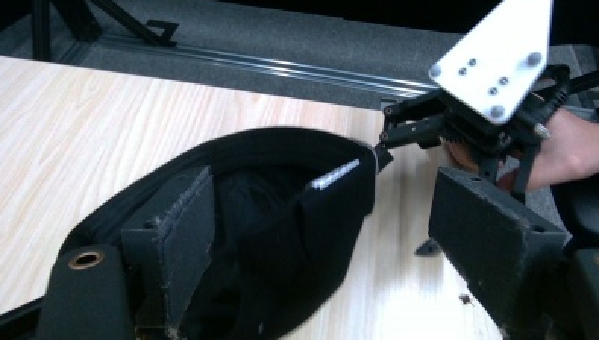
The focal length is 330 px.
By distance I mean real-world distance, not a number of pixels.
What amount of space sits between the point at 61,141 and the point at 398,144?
0.33m

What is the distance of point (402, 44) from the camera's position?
4.289ft

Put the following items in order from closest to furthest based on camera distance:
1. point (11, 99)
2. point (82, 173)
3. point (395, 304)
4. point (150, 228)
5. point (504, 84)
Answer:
point (150, 228)
point (504, 84)
point (395, 304)
point (82, 173)
point (11, 99)

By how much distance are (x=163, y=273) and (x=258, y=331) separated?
0.601 feet

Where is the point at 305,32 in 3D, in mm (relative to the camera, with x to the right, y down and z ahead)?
(24, -548, 1308)

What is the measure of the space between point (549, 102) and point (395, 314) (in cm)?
18.7

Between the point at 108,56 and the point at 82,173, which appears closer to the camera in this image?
the point at 82,173

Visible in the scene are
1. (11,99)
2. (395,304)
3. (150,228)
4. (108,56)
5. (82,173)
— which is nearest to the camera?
(150,228)

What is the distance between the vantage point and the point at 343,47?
127.7 cm

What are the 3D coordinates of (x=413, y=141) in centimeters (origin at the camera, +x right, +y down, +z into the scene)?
(9.2, -2.3, 26.6)

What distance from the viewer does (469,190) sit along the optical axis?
3.26 inches

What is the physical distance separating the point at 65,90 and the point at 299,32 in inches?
42.68

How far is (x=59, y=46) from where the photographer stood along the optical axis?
1.18 meters

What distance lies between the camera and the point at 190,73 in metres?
1.17

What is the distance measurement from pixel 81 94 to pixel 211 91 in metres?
0.14

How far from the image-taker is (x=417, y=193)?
31.7cm

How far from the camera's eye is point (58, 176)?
30.4 cm

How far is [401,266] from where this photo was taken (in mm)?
280

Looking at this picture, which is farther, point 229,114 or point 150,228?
point 229,114

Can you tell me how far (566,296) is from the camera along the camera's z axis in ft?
0.21

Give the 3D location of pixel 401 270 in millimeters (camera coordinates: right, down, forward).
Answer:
(85, 85, 278)

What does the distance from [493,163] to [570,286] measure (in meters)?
0.19

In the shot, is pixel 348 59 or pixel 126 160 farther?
pixel 348 59
